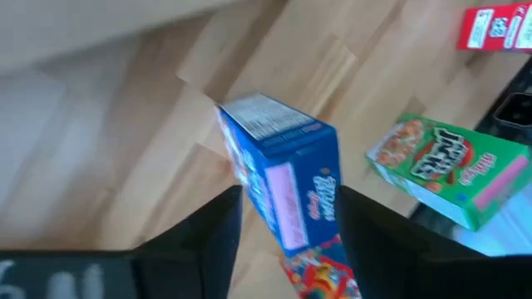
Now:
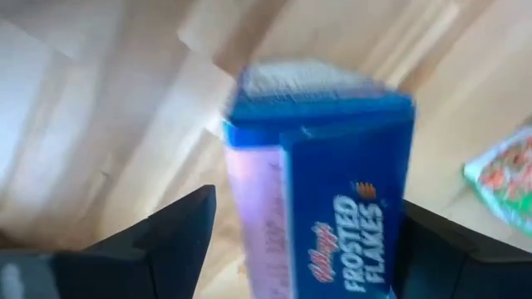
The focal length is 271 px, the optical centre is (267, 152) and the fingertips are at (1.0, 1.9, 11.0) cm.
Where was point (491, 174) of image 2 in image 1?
[381, 156]
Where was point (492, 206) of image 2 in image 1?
[385, 175]
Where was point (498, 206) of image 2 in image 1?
[388, 174]
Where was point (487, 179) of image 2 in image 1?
[380, 160]
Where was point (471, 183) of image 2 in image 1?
[371, 164]
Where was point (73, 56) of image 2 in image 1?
[84, 92]
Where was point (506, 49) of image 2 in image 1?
[382, 78]
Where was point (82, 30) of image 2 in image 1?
[94, 72]
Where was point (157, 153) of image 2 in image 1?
[155, 167]
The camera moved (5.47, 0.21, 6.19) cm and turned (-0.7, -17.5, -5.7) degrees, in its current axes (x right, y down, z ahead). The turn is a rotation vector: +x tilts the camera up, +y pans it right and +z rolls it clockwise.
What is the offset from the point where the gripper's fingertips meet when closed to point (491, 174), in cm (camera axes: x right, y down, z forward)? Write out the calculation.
In image 1: (381, 156)
Lens distortion: small
Corrected for the turn = (381, 156) rotated by (0.7, 17.5, 5.7) degrees = (496, 172)
Shift in x = 496 - 491 = 5 px, too small to triangulate
Depth ≈ 18.3 cm
Right of the camera ≈ 15.4 cm
Down from the camera ≈ 1.5 cm
From the fingertips = (right, down, depth) - fingertips = (15.4, 1.5, 18.3) - (1.0, 1.9, 11.0) = (14.4, -0.4, 7.3) cm
Is that point where the fingertips would close? no
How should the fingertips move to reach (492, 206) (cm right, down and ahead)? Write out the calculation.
In image 1: (385, 175)
Lens distortion: small, but there's too little parallax to triangulate reliably
Depth ≈ 19.6 cm
Right of the camera ≈ 16.5 cm
Down from the camera ≈ 4.0 cm
From the fingertips = (right, down, depth) - fingertips = (16.5, 4.0, 19.6) - (1.0, 1.9, 11.0) = (15.5, 2.1, 8.6) cm
Is that point where the fingertips would close? no
